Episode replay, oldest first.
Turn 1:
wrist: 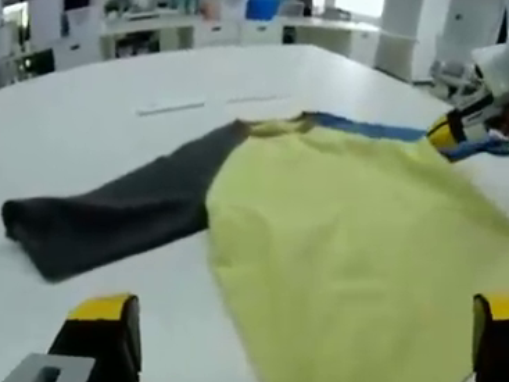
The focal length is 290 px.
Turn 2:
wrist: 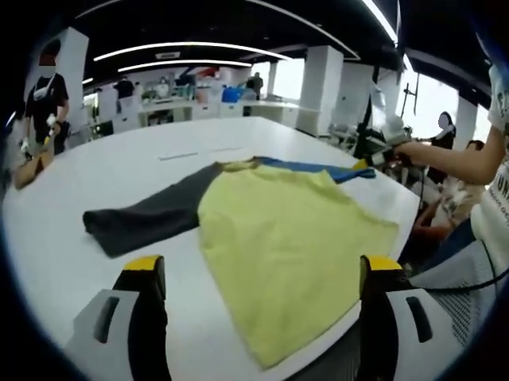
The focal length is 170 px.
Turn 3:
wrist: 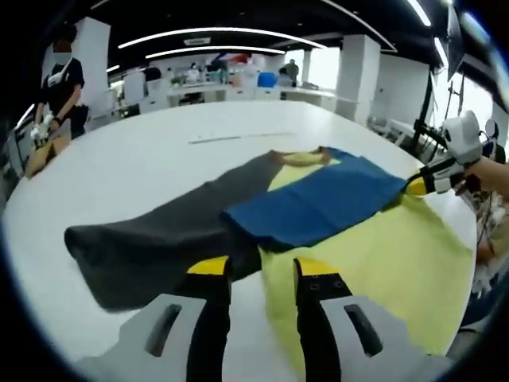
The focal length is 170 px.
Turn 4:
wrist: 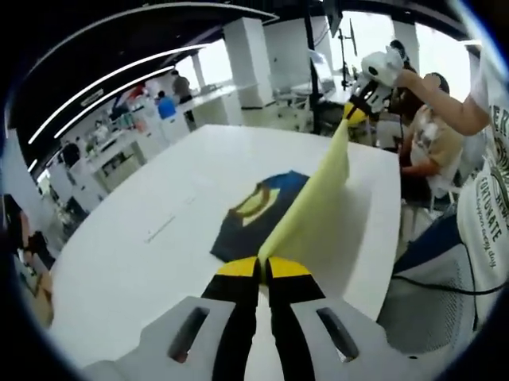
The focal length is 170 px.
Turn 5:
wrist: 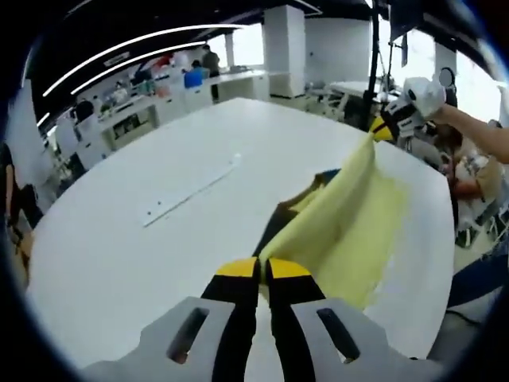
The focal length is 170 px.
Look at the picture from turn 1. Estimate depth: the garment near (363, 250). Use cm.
25.8 centimetres
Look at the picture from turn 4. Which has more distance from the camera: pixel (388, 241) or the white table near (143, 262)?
The white table near (143, 262)
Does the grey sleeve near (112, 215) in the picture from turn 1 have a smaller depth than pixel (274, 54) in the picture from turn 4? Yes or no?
Yes
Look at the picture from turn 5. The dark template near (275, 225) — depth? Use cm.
27.0 centimetres
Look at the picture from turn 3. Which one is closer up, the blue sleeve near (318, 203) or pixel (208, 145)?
The blue sleeve near (318, 203)
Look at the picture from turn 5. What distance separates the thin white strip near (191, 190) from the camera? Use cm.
34.5 centimetres
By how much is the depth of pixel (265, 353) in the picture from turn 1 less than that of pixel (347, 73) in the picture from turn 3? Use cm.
268.6 centimetres
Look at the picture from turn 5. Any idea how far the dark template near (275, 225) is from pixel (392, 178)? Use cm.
33.4 centimetres
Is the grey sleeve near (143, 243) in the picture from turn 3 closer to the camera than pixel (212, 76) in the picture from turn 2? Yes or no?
Yes
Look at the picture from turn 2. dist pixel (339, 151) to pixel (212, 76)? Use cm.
618.5 centimetres
